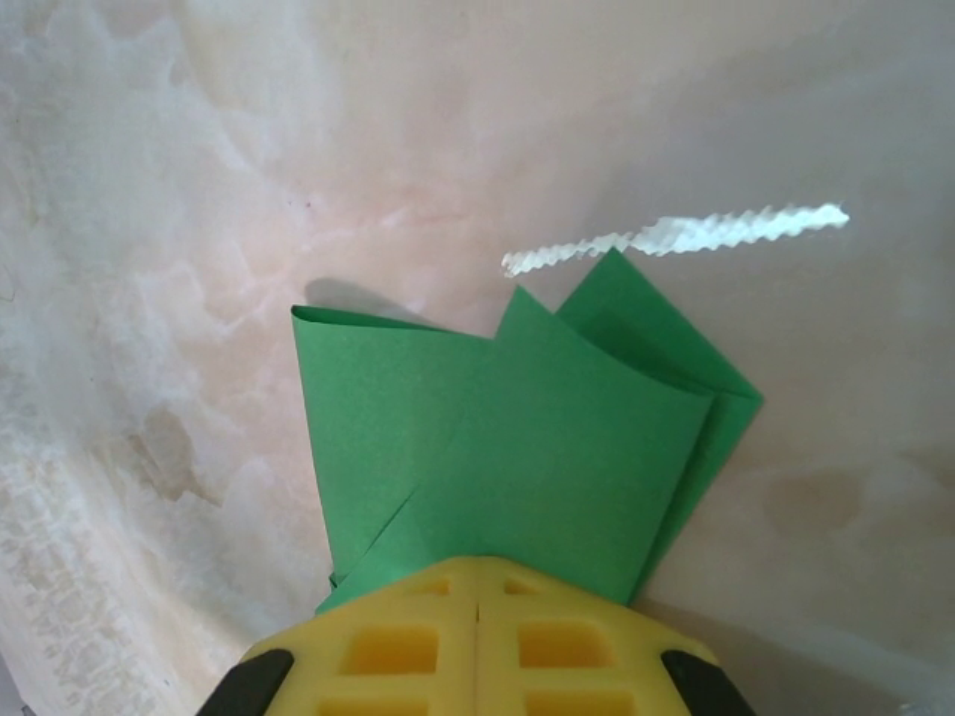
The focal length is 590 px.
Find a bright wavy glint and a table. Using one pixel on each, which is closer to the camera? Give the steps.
Bright wavy glint: at (670, 239), depth ≈ 6.0 cm
Table: at (179, 179), depth ≈ 11.0 cm
Depths: 6.0 < 11.0
Answer: bright wavy glint
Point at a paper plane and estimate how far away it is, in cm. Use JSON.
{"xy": [506, 433], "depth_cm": 8.0}
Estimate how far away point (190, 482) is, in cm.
15.1
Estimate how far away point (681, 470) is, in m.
0.066
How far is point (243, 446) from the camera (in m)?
0.127
